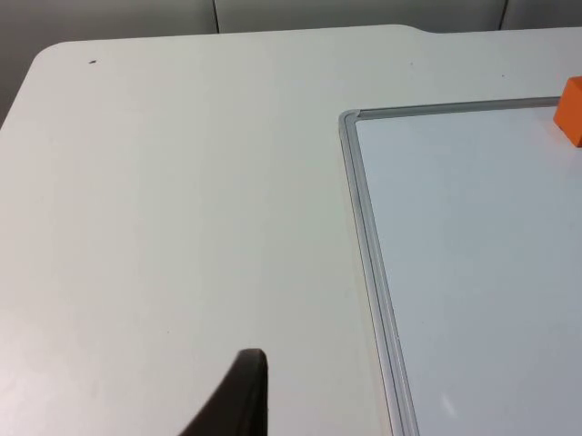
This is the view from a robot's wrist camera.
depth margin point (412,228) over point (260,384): 398 millimeters.
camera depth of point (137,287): 457 millimeters.
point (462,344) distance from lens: 418 millimeters.
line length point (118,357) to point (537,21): 715 millimeters.
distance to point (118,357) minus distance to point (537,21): -375 millimeters.
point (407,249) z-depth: 480 millimeters.
